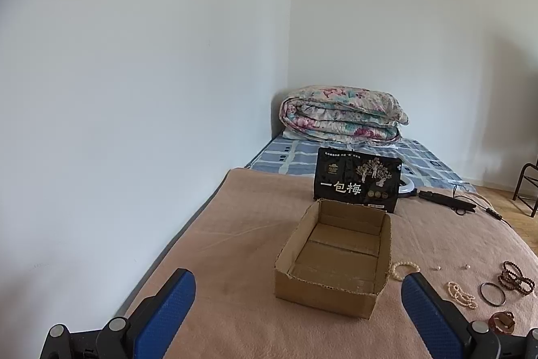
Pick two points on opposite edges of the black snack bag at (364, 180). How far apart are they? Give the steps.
True span ≈ 23.2 cm
Edges: (315, 172), (398, 186)
Apparent span = √((398 − 315)² + (186 − 172)²) = 84 px
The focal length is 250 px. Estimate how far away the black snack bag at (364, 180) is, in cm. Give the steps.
Depth = focal length × true span / apparent span = 250 × 23.2 / 84 = 69.0 cm
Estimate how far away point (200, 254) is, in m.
0.465
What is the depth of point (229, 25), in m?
0.617
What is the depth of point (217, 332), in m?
0.315
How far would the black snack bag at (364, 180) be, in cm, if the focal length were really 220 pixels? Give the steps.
Depth = focal length × true span / apparent span = 220 × 23.2 / 84 = 60.8 cm
